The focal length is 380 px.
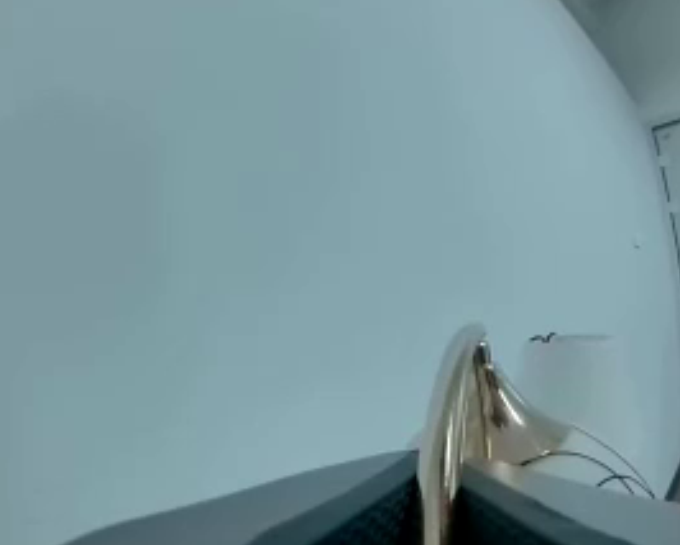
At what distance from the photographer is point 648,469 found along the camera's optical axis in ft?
3.853

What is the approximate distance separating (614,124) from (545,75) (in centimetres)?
80.8

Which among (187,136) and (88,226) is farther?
(187,136)

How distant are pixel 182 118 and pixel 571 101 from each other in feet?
4.213

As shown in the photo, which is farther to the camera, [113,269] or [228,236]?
[228,236]

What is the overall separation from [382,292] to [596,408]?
1.101 feet

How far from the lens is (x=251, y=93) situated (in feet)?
1.519

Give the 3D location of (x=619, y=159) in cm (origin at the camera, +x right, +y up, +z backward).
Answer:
(125.1, 52.0, -139.6)

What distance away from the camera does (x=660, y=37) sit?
1.730 m

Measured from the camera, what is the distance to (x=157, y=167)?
1.300 feet

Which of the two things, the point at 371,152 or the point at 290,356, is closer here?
the point at 290,356

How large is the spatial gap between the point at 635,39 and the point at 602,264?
2151 mm

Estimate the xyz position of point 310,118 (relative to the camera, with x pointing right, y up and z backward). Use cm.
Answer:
(-4.5, 20.6, -50.7)

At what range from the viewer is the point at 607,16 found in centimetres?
202.7

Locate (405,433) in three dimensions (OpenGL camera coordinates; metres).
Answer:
(0.086, -0.234, -0.530)

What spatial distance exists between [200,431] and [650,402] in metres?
1.718

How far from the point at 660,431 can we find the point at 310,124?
6.464 ft

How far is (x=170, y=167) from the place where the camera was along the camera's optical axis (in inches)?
15.90

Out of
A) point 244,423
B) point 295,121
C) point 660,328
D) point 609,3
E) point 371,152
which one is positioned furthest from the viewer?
point 609,3

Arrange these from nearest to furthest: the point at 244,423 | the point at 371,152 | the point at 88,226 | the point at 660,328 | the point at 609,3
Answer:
the point at 88,226 < the point at 244,423 < the point at 371,152 < the point at 660,328 < the point at 609,3

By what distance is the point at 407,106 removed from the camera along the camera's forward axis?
621 millimetres

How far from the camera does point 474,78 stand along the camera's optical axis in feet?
2.476

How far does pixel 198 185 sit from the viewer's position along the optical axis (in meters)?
0.419
